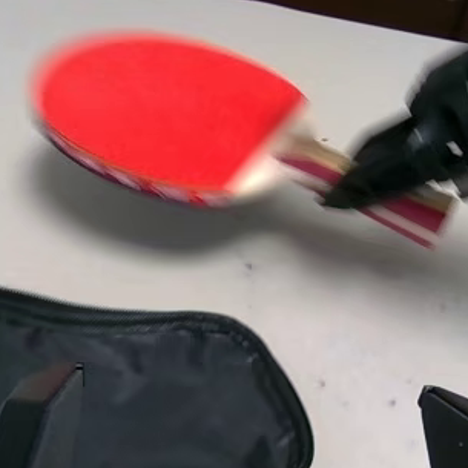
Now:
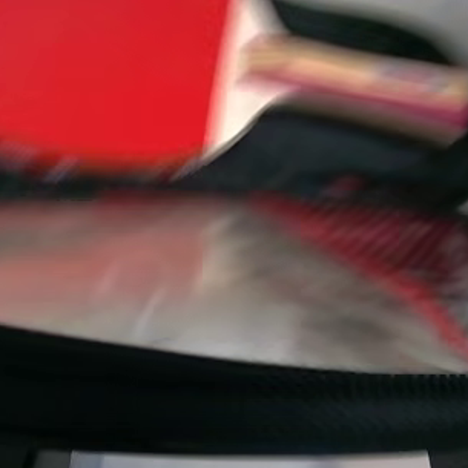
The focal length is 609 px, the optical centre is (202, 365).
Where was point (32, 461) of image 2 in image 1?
on the gripper
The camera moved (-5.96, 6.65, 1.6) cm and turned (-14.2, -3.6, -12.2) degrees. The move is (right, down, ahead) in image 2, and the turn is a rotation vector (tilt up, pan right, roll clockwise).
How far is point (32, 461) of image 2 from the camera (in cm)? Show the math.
In image 1: it moves with the camera, so can't triangulate
Depth by eye: about 9.0 cm
